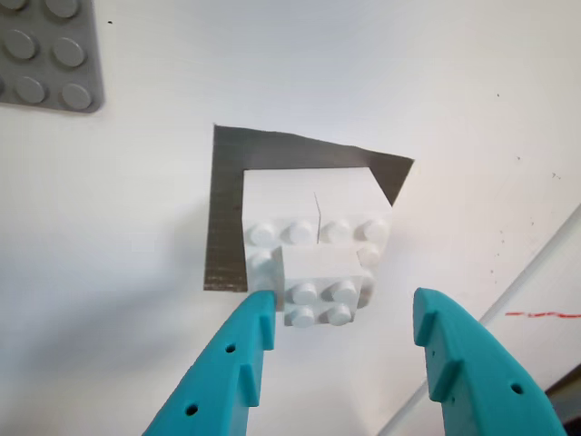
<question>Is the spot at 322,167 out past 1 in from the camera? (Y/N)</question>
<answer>Y</answer>
